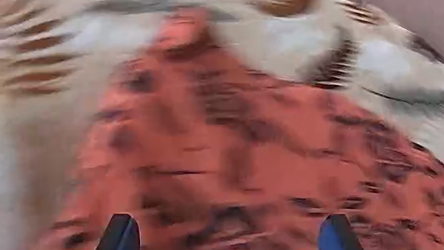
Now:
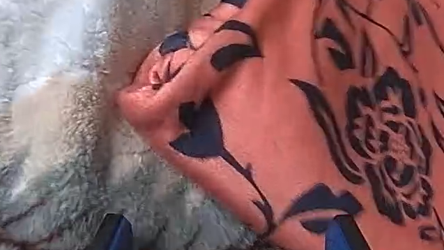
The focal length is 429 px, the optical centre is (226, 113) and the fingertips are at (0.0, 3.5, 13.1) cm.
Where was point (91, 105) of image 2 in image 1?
out of view
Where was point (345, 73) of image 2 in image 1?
[171, 229]
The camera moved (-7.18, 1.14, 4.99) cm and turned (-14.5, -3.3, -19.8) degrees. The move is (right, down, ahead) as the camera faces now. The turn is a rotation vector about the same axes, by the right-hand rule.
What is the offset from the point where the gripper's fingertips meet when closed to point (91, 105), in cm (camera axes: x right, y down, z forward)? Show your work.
In image 1: out of view, so can't triangulate
Estimated depth ≈ 12.3 cm
Right of the camera = (x - centre x) * depth / focal length = (91 - 226) * 12.3 / 429 = -3.9 cm
Down from the camera = (y - centre y) * depth / focal length = (105 - 113) * 12.3 / 429 = -0.2 cm
From the fingertips = (right, down, depth) - fingertips = (-3.9, -0.2, 12.3) - (0.0, 3.5, 13.1) = (-3.9, -3.7, -0.8) cm
Between the fingers? no
